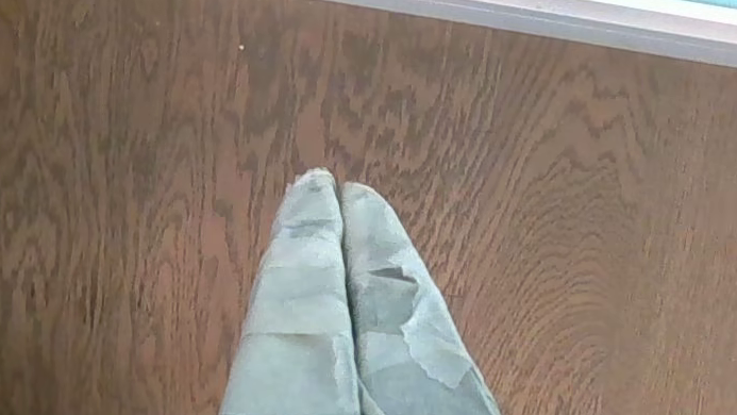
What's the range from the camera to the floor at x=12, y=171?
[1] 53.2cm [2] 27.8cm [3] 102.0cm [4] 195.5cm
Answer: [1] 53.2cm
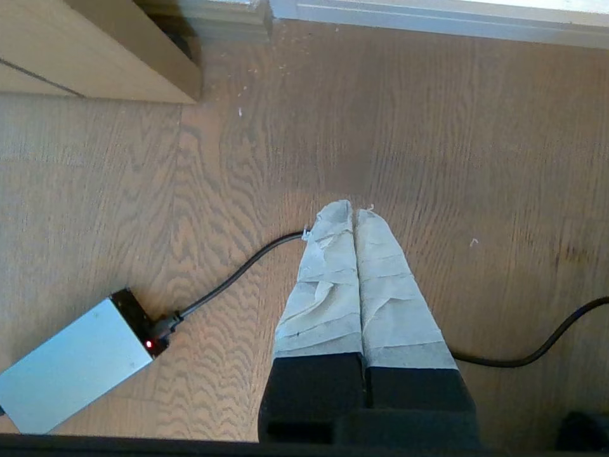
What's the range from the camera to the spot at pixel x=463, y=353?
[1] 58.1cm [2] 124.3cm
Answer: [1] 58.1cm
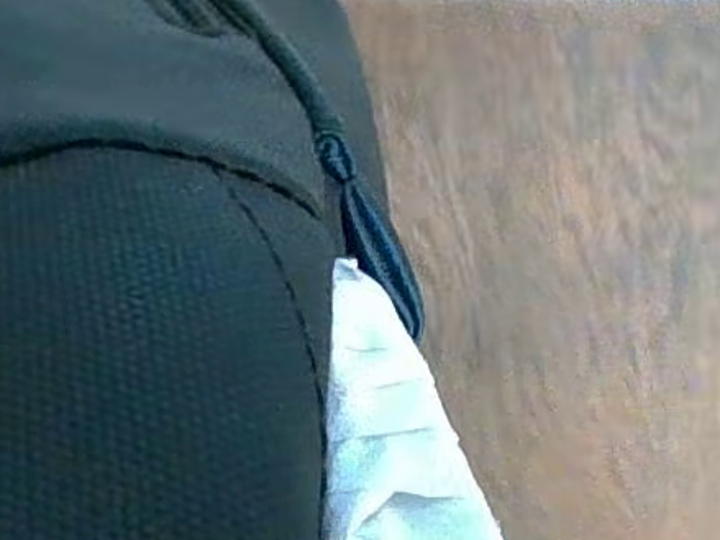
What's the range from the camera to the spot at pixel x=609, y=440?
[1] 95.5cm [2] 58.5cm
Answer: [1] 95.5cm
